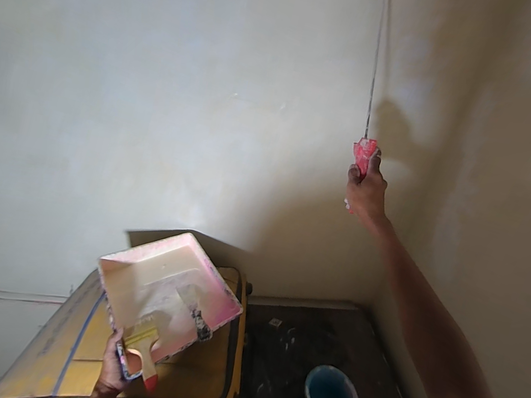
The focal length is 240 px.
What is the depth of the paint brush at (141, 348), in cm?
51.4
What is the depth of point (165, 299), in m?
0.635
